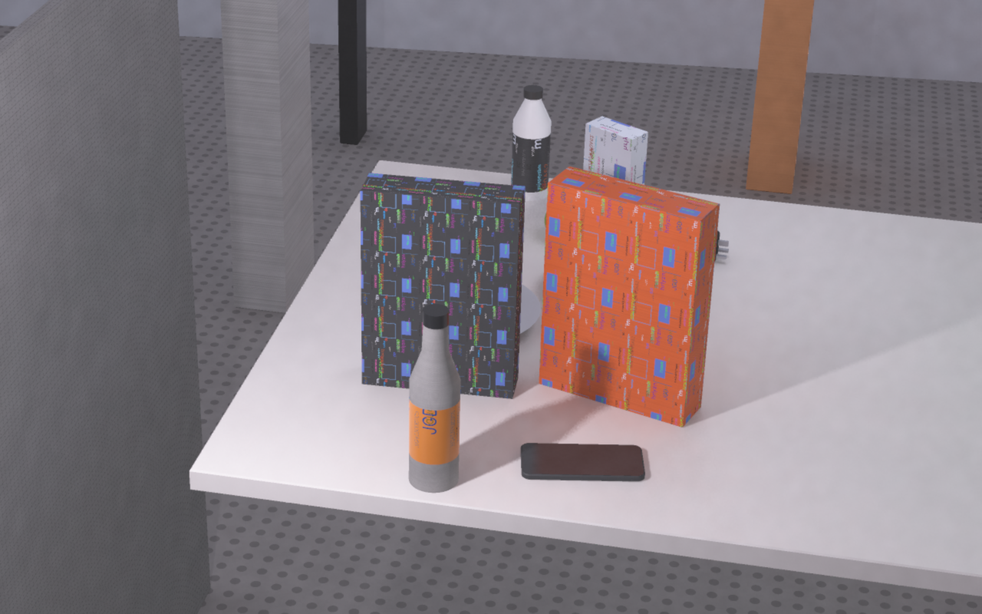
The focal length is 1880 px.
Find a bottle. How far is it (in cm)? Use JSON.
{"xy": [532, 145], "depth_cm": 290.0}
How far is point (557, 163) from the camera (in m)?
5.347
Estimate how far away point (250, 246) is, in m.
4.462
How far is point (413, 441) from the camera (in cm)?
221.1
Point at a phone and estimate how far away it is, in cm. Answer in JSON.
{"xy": [582, 462], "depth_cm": 228.2}
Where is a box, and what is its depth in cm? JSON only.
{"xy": [446, 266], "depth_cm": 234.5}
